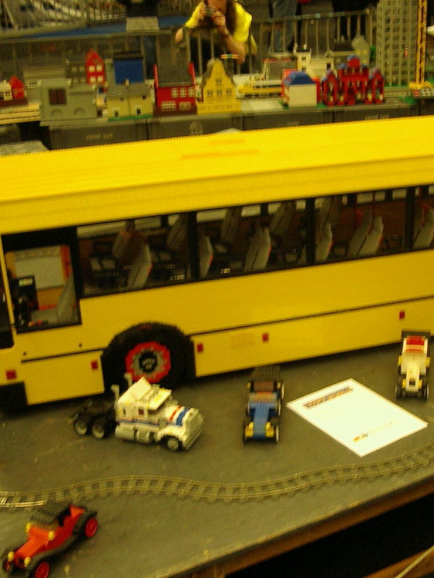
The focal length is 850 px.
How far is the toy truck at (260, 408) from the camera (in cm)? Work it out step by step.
Opposite edges: (268, 365), (259, 440)
True span ≈ 18.0 cm
Apparent span = √((268 − 259)² + (440 − 365)²) = 76 px
Depth = focal length × true span / apparent span = 850 × 18.0 / 76 = 201.3 cm
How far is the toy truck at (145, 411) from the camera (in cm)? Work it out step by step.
Opposite edges: (73, 415), (200, 435)
True span ≈ 30.2 cm
Apparent span = √((200 − 73)² + (435 − 415)²) = 129 px
Depth = focal length × true span / apparent span = 850 × 30.2 / 129 = 199.0 cm
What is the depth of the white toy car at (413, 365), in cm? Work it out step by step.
Opposite edges: (415, 331), (411, 395)
True span ≈ 16.7 cm
Apparent span = √((415 − 411)² + (395 − 331)²) = 64 px
Depth = focal length × true span / apparent span = 850 × 16.7 / 64 = 221.8 cm
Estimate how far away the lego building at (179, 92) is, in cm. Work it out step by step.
Opposite edges: (190, 62), (190, 113)
True span ≈ 20.8 cm
Apparent span = 113 − 62 = 51 px
Depth = focal length × true span / apparent span = 850 × 20.8 / 51 = 346.7 cm
